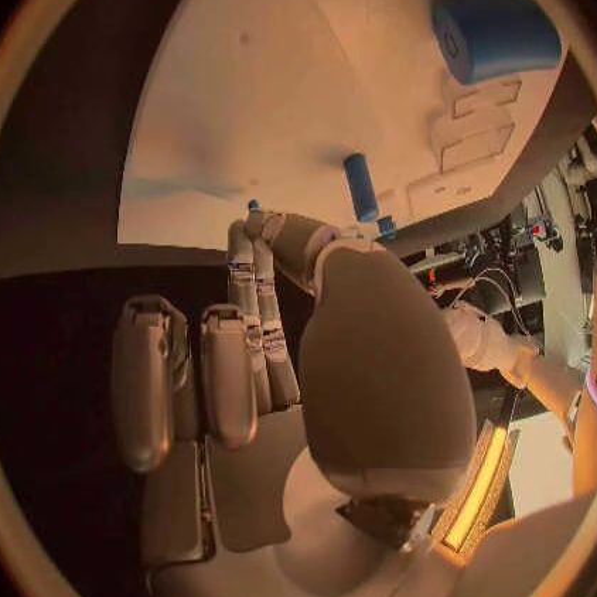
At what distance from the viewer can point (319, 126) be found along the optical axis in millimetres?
98

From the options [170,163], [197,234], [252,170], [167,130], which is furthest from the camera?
[197,234]

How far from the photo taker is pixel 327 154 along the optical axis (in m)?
0.122

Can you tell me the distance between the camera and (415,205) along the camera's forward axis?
0.224 metres

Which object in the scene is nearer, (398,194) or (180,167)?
(180,167)

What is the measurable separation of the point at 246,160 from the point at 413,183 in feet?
0.577

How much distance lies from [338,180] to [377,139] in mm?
48

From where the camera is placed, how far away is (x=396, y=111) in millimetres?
90

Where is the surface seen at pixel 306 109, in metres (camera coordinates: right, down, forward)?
(0.004, -0.083, 0.086)

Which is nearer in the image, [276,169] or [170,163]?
[170,163]

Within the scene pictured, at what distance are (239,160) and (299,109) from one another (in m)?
0.046

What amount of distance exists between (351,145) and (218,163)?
9.1 centimetres

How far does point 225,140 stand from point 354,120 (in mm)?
79

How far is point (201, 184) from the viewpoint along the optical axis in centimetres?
11.8

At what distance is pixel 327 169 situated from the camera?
13.7 centimetres

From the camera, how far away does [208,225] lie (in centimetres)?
17.8

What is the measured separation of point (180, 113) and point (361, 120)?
4.09 inches

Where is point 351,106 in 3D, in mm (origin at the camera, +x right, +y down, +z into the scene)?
(30, -89, 87)

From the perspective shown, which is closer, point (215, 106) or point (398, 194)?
point (215, 106)

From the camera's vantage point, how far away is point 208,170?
0.107m

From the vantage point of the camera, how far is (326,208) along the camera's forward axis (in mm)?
205

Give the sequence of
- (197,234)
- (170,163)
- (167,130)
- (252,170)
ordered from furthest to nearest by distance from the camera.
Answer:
(197,234) > (252,170) > (170,163) > (167,130)

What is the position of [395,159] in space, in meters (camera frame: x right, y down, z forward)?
(0.084, -0.097, 0.136)
